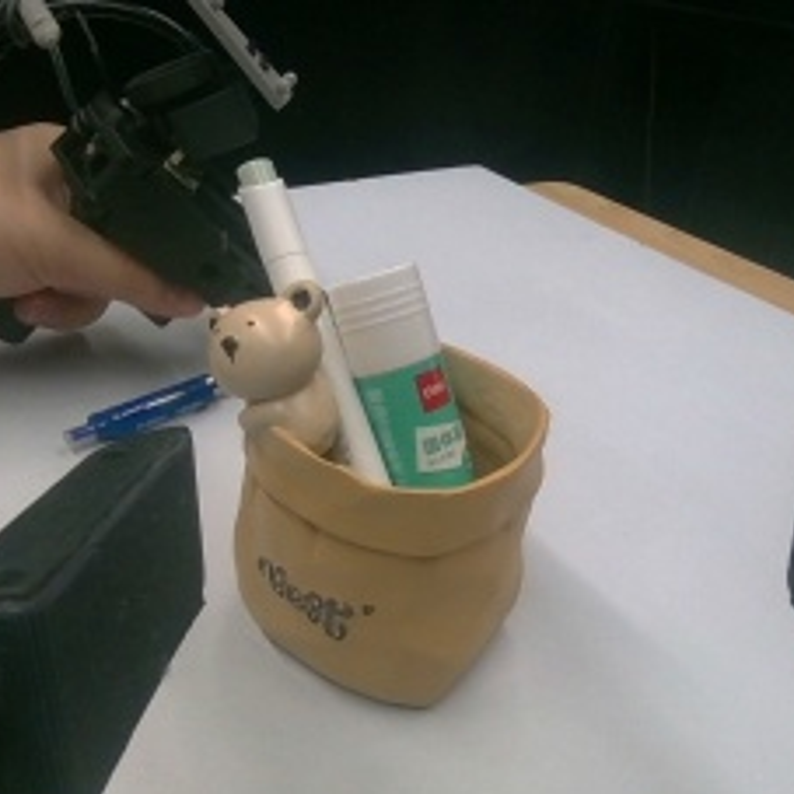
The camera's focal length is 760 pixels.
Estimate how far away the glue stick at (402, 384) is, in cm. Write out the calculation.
Actual size ≈ 2.2 cm
Endpoints: (361, 397), (441, 372)
Apparent size = √((441 − 361)² + (397 − 372)²) = 84 px
Distance = focal length × actual size / apparent size = 760 × 2.2 / 84 = 19.9 cm
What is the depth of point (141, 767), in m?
0.189
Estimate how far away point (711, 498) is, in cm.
29.5
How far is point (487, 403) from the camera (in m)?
0.215
